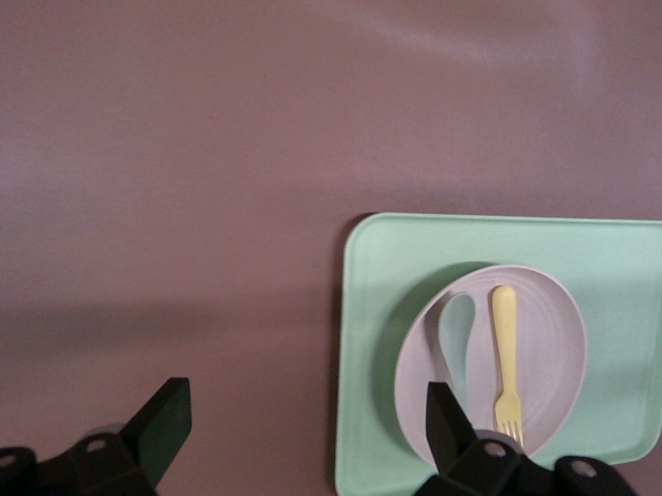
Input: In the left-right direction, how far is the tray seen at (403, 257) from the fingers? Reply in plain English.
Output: About 2.7 inches right, I think.
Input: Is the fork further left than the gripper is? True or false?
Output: false
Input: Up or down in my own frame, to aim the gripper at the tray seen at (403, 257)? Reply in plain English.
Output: For pointing at the tray seen at (403, 257), the required vertical shift in the gripper's frame is up.
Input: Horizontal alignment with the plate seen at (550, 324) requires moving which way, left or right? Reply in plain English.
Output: The answer is right.
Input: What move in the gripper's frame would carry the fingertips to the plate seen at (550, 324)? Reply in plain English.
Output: The gripper should go 8.5 inches right, 1.0 inches down and 8.4 inches forward.
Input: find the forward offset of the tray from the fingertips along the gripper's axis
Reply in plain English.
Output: Close to 6.9 inches.
